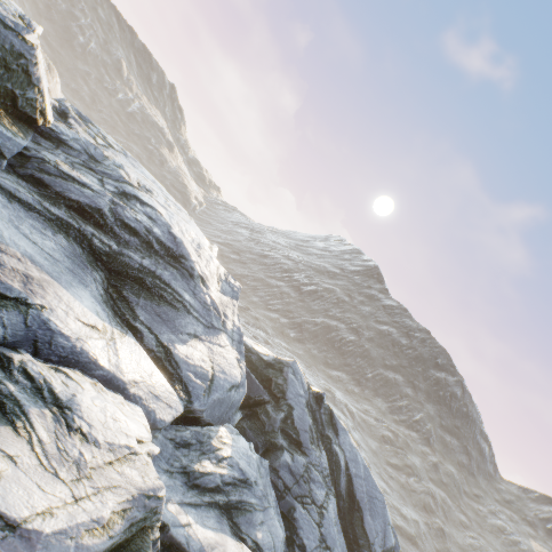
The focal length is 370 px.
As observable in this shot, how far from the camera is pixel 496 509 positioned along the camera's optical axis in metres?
80.5

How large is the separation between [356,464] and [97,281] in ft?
60.9

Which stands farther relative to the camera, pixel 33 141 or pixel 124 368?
pixel 33 141

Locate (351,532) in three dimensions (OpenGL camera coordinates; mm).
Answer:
(3965, -13774, -19915)

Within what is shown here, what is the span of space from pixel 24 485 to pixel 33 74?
13610mm

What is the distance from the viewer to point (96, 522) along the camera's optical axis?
5.68 m

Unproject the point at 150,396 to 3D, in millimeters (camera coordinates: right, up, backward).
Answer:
(-3724, -3529, -10477)

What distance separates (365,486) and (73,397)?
20.0 meters

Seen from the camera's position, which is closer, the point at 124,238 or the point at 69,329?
the point at 69,329

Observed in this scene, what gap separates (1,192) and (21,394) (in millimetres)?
7114

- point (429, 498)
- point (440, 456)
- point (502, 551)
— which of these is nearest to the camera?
point (429, 498)

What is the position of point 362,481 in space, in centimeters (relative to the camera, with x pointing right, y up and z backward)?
(504, -1220, -2201)

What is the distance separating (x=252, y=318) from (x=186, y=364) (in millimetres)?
63224

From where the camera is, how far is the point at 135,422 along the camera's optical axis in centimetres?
847

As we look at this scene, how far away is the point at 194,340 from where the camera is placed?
15.1 meters

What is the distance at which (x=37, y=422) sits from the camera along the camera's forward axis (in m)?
6.39

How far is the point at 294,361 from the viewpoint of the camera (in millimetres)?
23215

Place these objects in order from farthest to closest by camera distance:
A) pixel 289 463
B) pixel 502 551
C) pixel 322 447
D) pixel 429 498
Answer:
pixel 502 551, pixel 429 498, pixel 322 447, pixel 289 463

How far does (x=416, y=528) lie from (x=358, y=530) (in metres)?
37.5

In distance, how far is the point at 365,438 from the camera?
63.8 m

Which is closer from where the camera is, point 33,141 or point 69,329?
point 69,329

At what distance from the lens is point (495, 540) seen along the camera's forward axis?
2710 inches

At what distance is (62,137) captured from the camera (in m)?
14.7
